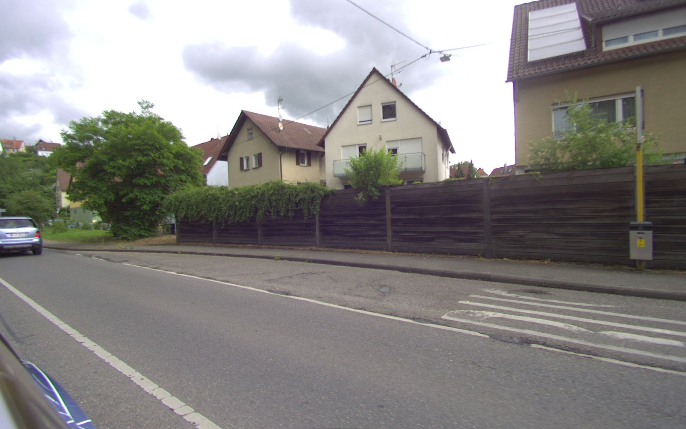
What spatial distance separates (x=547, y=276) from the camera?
677 centimetres

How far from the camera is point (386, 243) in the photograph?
11.2 m

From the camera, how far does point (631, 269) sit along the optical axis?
7.10m

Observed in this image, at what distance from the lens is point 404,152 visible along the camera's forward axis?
24.4 meters

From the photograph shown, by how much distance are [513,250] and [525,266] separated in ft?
3.47

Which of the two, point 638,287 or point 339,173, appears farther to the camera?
point 339,173

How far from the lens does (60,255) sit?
16.6 meters

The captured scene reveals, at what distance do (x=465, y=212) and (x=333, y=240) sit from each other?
473cm

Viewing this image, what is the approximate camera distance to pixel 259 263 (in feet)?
36.1

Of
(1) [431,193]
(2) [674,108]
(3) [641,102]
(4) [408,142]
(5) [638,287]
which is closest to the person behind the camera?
(5) [638,287]

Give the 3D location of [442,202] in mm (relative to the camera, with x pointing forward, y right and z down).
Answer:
(9968, 2929, -278)

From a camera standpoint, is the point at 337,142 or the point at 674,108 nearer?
the point at 674,108

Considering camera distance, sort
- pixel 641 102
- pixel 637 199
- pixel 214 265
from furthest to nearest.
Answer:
pixel 214 265 > pixel 637 199 > pixel 641 102

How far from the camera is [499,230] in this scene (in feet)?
29.6

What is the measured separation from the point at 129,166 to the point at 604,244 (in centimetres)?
1932

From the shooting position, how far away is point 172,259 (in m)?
12.9

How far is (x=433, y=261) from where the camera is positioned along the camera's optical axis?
357 inches

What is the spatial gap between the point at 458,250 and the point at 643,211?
3.99 meters

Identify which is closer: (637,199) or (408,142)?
(637,199)

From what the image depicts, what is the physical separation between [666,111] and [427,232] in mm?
10515

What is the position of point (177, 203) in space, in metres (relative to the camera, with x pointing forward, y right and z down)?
(17.40, -7.84, -0.44)

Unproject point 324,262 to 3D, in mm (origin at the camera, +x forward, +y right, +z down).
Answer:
(10199, -362, 1358)

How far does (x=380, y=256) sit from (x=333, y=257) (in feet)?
4.60
